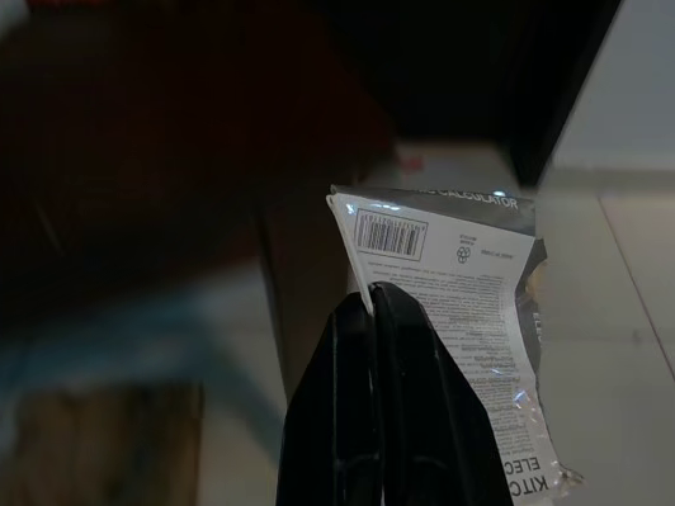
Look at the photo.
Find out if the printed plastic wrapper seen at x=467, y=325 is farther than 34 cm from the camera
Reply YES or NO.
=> NO.
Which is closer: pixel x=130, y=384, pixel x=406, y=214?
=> pixel x=406, y=214
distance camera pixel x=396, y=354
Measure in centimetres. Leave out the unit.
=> 8.2
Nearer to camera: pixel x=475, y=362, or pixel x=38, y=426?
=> pixel x=475, y=362
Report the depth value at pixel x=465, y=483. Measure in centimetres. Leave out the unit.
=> 6.6
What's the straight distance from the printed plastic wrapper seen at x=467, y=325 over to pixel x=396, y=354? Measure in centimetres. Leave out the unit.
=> 6.9
